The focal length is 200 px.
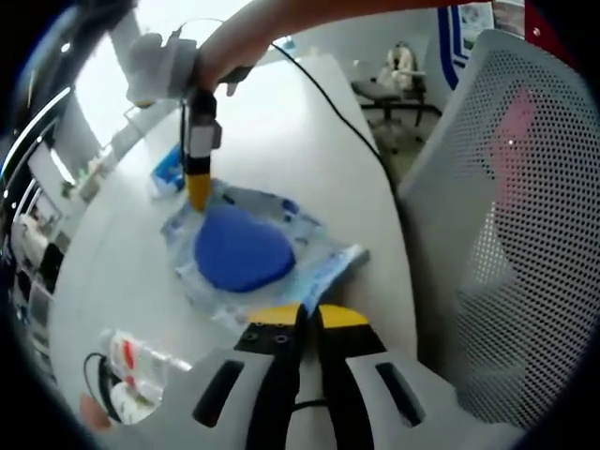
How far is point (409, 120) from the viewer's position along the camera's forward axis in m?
1.557

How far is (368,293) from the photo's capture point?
136 mm

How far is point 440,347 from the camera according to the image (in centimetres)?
10.4

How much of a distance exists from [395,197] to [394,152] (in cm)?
129.9

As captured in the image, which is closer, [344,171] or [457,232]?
[457,232]

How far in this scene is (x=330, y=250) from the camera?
0.154m

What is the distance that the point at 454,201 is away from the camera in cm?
11.8

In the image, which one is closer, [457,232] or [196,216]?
[457,232]

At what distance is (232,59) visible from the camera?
0.414ft

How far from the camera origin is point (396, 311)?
12.3cm

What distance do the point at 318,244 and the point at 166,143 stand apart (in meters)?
0.639

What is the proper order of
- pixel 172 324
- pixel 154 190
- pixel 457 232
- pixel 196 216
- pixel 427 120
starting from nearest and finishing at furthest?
pixel 457 232, pixel 172 324, pixel 196 216, pixel 154 190, pixel 427 120

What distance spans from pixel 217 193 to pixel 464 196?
0.241 metres

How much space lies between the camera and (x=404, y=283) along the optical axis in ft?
0.441

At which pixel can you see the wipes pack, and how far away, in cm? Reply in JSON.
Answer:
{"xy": [248, 248], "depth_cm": 16.4}

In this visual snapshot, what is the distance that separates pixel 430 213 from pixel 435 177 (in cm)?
3.0

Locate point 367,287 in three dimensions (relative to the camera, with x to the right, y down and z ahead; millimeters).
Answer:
(45, 51, 140)

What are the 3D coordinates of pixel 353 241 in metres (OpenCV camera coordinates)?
(0.039, 0.018, 0.166)
